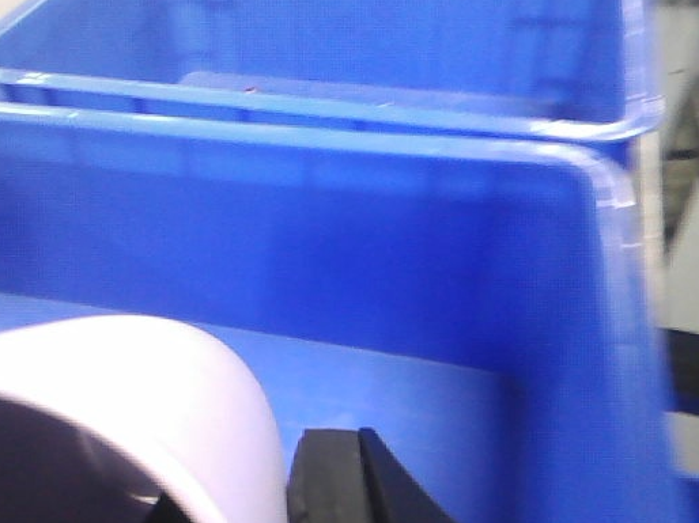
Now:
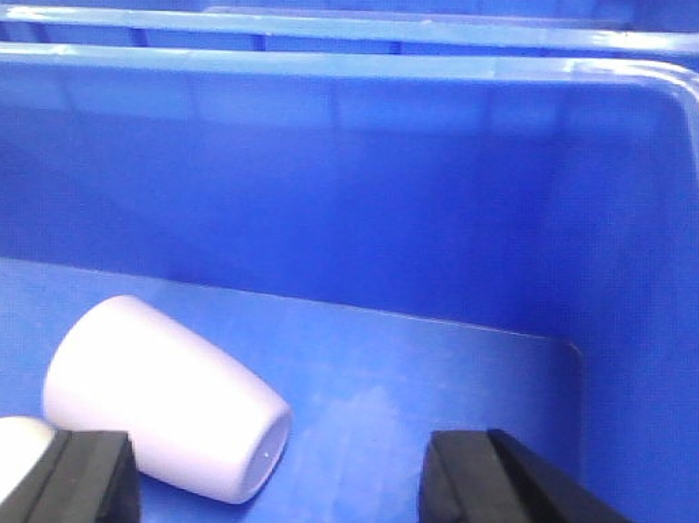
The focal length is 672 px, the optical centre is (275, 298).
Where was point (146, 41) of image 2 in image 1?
[144, 109]
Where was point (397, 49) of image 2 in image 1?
[360, 126]
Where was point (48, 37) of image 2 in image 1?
[56, 101]
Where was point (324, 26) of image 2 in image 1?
[299, 101]
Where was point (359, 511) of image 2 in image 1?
hidden
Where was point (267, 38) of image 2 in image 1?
[249, 112]
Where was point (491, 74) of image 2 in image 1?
[436, 150]
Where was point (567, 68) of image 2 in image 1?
[497, 148]
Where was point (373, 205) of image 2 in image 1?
[339, 254]
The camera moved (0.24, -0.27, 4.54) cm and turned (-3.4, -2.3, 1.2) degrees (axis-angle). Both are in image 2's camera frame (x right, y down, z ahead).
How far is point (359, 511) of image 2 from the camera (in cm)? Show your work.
In image 1: hidden, so can't triangulate
Estimated depth ~ 32.5 cm
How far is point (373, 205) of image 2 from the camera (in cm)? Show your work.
In image 1: (339, 254)
Lens distortion: small
Without the rotation = (339, 254) rotated by (3.4, 2.3, -1.2) degrees = (365, 212)
Parallax in x = 365 - 373 = -8 px, too small to triangulate
Estimated depth ~ 33.7 cm
